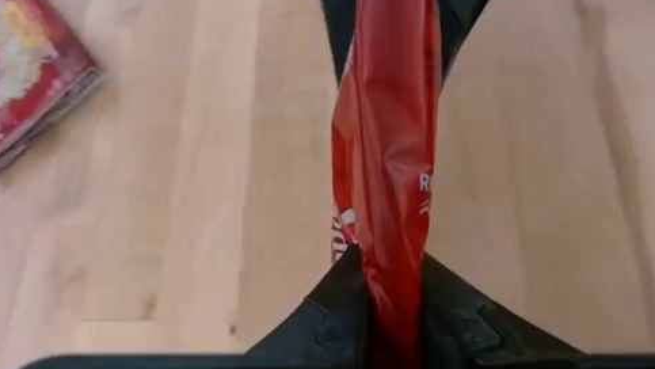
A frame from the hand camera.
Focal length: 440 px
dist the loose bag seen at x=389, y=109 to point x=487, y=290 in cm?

14.8 cm

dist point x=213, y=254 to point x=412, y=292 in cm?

17.9 cm

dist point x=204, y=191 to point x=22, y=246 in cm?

12.2 cm

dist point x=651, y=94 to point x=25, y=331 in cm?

35.4 cm

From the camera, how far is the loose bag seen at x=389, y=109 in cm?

7.5 cm

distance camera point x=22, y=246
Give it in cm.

27.1 cm

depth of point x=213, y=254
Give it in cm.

23.7 cm

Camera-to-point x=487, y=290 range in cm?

19.5 cm

